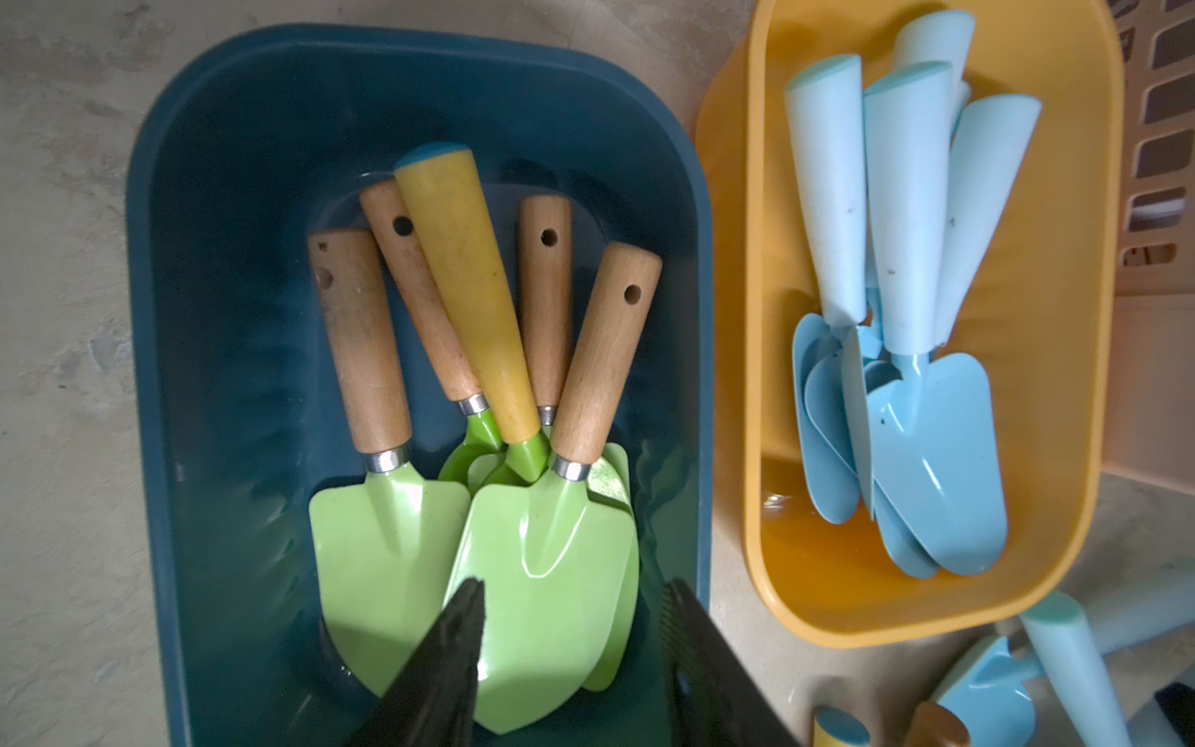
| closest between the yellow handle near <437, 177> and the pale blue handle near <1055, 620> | yellow handle |
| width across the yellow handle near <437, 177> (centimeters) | 2.2 |
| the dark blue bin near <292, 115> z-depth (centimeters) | 13.0 |
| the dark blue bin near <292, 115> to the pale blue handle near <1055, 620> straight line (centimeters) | 39.6 |
